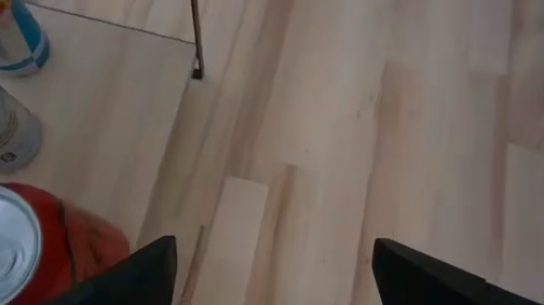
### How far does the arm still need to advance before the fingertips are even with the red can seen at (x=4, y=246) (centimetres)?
3.1 centimetres.

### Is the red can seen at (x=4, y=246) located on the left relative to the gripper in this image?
Yes.

